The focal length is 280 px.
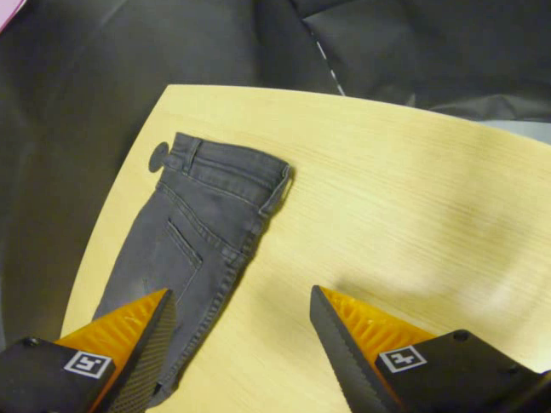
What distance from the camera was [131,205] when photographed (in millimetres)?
420

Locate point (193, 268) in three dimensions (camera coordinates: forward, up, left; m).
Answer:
(0.262, -0.073, 0.081)

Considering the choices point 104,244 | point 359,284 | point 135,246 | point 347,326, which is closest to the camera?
point 347,326

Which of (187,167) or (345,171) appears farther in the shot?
(187,167)

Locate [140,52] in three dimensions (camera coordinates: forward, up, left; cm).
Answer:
(41.7, 34.9, 26.4)

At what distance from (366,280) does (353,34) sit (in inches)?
29.27

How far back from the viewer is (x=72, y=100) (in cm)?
36.4

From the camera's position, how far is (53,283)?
46.6cm

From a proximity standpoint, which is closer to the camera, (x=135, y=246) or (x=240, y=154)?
(x=240, y=154)

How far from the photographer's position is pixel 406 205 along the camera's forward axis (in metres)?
0.18

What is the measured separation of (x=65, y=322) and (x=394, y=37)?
1254 mm

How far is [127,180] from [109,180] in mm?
80

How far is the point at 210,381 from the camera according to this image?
0.22 m

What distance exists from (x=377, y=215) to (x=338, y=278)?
0.193 ft

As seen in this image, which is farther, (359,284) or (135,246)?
(135,246)

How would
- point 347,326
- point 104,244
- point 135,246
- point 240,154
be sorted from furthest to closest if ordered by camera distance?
point 104,244 → point 135,246 → point 240,154 → point 347,326

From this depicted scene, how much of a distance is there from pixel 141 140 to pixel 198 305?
39.8cm

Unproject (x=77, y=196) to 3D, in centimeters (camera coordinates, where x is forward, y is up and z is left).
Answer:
(45.2, 1.4, 40.0)

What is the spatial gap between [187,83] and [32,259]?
565 mm

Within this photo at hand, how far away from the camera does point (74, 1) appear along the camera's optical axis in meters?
0.25

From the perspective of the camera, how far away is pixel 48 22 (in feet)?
0.78

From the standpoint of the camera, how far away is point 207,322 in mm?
238

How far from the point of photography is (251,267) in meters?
0.24
